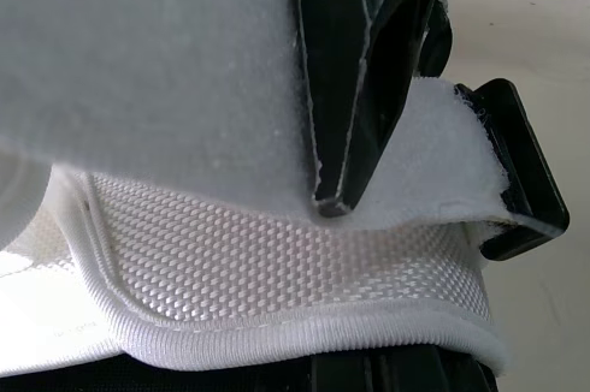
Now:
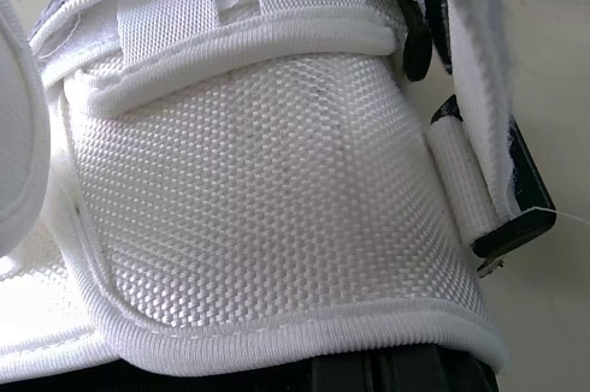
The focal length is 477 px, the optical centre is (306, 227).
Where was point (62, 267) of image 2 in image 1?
[68, 263]
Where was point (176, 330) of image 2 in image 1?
[179, 323]
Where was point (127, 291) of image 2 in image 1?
[132, 285]
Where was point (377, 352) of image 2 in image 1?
on the gripper
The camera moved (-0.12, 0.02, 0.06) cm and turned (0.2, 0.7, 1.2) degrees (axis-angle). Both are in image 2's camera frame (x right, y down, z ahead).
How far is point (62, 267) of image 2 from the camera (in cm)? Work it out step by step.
In image 1: (68, 263)
Lens distortion: small
Without the rotation = (68, 263) rotated by (-0.2, -0.7, -1.2) degrees = (61, 270)
Disparity in y = 270 - 267 = 3 px, too small to triangulate
Estimated depth ≈ 8.1 cm
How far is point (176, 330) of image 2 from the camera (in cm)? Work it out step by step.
In image 1: (179, 323)
Lens distortion: small
Without the rotation = (179, 323) rotated by (-0.2, -0.7, -1.2) degrees = (175, 328)
Disparity in y = 328 - 330 = -2 px, too small to triangulate
Estimated depth ≈ 6.6 cm
